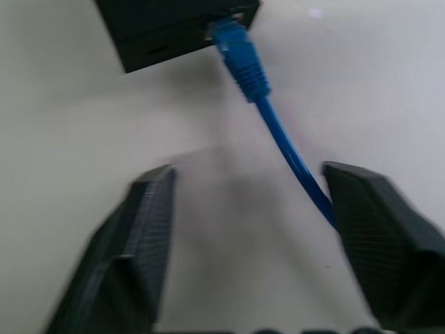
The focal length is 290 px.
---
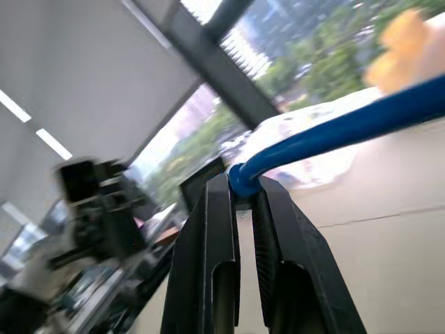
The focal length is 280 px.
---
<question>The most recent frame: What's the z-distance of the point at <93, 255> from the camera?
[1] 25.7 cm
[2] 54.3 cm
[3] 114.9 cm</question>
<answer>[1] 25.7 cm</answer>
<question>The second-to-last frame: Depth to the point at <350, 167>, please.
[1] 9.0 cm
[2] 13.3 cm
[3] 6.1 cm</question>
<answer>[1] 9.0 cm</answer>
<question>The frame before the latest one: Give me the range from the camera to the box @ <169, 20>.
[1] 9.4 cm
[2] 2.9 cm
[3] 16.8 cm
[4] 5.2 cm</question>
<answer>[1] 9.4 cm</answer>
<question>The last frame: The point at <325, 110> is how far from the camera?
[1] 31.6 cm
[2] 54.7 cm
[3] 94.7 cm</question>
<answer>[2] 54.7 cm</answer>
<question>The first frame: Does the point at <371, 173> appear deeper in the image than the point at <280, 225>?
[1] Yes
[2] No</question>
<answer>[2] No</answer>
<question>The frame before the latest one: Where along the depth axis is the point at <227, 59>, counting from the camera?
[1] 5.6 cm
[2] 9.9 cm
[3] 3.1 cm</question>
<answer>[2] 9.9 cm</answer>
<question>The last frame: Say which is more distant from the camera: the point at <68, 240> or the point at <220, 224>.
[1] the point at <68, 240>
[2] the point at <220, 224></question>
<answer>[1] the point at <68, 240></answer>
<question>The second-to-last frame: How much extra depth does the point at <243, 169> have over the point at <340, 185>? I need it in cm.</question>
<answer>2.1 cm</answer>
